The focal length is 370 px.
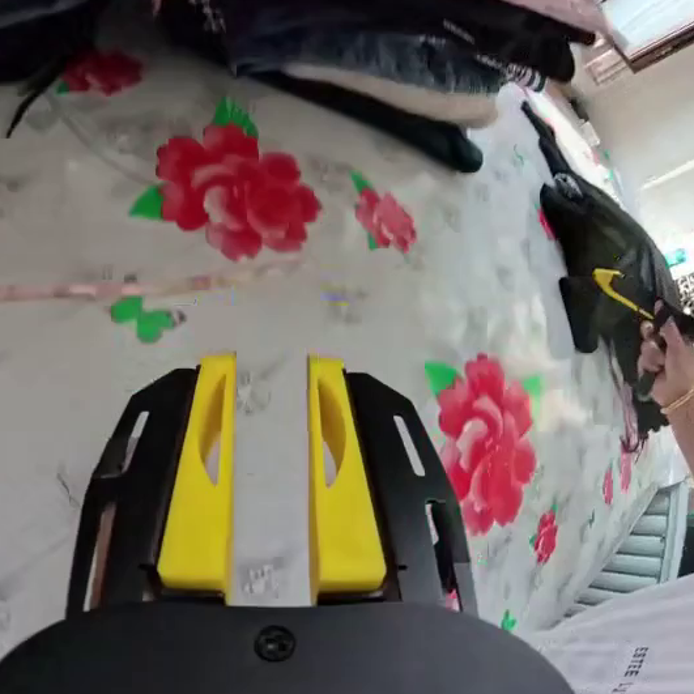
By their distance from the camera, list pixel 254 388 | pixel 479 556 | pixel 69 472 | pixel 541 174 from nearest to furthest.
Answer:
1. pixel 69 472
2. pixel 254 388
3. pixel 479 556
4. pixel 541 174

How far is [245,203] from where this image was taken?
0.343 metres

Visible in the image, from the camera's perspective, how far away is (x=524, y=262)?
2.162 feet

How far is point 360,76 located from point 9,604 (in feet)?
2.087

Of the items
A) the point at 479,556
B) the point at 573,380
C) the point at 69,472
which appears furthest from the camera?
the point at 573,380

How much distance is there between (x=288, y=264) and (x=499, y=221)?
0.476 m

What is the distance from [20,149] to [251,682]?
40.4cm

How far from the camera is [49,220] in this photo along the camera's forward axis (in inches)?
9.01

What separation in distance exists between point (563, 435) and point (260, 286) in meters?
0.583

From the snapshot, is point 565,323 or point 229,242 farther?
point 565,323

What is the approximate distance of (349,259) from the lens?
40.1cm

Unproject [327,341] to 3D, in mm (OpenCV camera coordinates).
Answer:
(-19, -5, 356)

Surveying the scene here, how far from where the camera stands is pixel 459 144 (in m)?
0.555

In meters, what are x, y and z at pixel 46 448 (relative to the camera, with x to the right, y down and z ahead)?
(-0.208, 0.072, 0.196)

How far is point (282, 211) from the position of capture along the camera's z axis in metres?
0.367

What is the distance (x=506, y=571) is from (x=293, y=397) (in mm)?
414

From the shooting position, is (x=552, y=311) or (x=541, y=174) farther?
(x=541, y=174)

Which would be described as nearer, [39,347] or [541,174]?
[39,347]

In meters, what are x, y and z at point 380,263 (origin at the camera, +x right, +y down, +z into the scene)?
(0.041, -0.097, 0.427)

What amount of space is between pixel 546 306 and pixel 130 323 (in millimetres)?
695

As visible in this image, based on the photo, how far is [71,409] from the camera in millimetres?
213

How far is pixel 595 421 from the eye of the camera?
27.94 inches

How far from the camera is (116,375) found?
0.240 metres
